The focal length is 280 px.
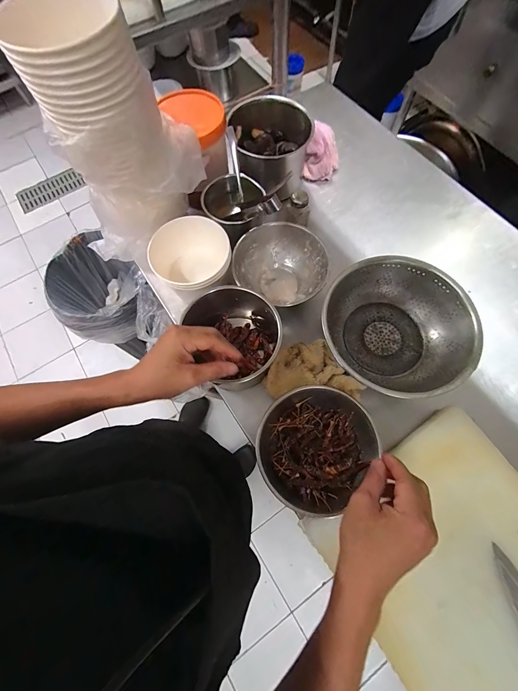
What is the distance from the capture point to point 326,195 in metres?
0.63

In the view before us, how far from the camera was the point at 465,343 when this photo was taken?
431 mm

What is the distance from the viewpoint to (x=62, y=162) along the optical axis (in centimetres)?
179.0

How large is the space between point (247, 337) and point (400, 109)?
1888mm

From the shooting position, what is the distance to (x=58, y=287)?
95.9 cm

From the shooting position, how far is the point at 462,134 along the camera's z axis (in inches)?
32.95

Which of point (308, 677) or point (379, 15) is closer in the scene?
point (308, 677)

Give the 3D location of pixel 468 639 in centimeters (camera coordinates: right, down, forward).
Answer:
(27.0, 37.7, 35.9)

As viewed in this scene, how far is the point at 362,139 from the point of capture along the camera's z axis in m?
0.71

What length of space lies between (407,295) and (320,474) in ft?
1.10

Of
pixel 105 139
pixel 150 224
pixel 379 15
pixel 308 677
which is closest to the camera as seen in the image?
pixel 308 677

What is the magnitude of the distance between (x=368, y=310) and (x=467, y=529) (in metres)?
0.35

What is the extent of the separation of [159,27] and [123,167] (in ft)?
3.12

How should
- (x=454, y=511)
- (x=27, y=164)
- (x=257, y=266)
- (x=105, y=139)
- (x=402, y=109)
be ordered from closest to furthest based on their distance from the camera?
1. (x=105, y=139)
2. (x=454, y=511)
3. (x=257, y=266)
4. (x=402, y=109)
5. (x=27, y=164)

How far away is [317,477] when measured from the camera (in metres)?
0.40

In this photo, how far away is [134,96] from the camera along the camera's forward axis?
13.37 inches

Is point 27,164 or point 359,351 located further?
point 27,164

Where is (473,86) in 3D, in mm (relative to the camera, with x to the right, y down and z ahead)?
(1083, -1308, 1410)

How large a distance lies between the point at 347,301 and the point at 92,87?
438 mm

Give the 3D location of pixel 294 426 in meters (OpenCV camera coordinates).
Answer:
(0.056, 0.127, 0.438)

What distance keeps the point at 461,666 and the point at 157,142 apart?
797mm

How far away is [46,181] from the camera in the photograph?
1872 mm

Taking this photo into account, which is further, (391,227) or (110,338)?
(110,338)
